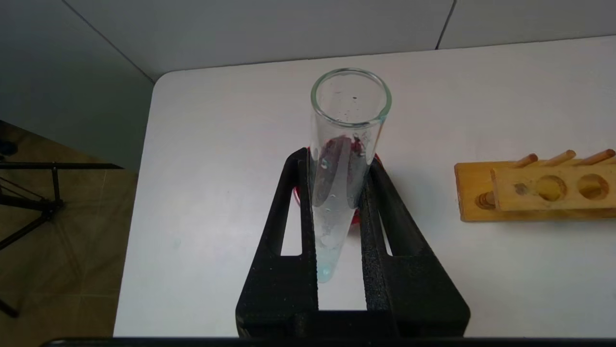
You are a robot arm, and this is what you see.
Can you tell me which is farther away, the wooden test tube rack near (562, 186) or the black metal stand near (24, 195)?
the black metal stand
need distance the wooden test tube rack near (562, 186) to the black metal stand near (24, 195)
176.4 centimeters
